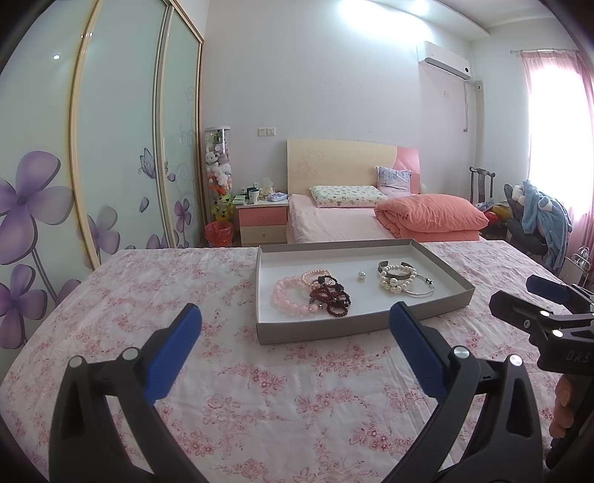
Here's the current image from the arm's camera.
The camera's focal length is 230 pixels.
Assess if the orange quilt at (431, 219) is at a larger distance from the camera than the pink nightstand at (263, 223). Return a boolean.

False

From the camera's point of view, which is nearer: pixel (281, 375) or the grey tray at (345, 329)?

pixel (281, 375)

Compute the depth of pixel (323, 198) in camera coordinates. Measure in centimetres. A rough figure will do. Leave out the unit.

186

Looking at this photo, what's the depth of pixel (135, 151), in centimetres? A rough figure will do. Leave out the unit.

99

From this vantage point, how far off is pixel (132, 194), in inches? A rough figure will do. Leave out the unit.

40

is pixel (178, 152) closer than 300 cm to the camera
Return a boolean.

True

